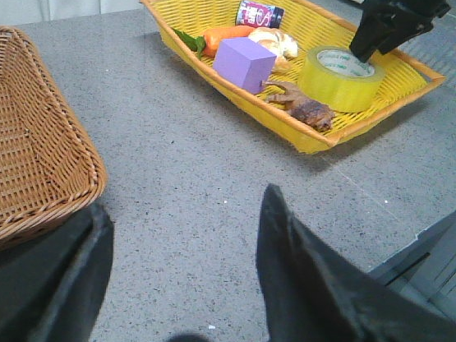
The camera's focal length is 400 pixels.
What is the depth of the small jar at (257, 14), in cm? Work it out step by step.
Real size ≈ 7.5 cm
Opposite edges: (238, 11), (281, 18)
Size in pixels = √((281 - 238)² + (18 - 11)²) = 44 px
Distance = focal length × real size / size in pixels = 400 × 7.5 / 44 = 68.2 cm
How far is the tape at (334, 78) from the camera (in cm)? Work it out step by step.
Real size ≈ 10.6 cm
Opposite edges: (305, 62), (374, 96)
Size in pixels = √((374 - 305)² + (96 - 62)²) = 77 px
Distance = focal length × real size / size in pixels = 400 × 10.6 / 77 = 55.1 cm
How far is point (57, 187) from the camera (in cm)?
39.9
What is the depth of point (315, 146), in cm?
46.1
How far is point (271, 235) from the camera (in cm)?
10.5
